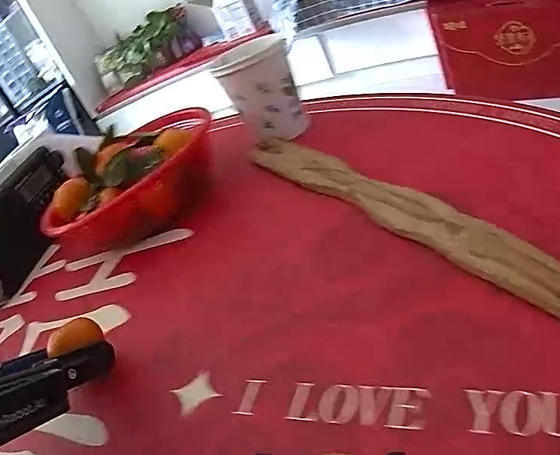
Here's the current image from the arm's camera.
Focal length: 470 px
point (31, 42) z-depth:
75.5 in
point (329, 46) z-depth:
61.8 in
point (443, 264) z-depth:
8.4 in
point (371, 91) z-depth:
62.5 in
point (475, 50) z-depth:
45.2 in
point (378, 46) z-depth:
59.1 in
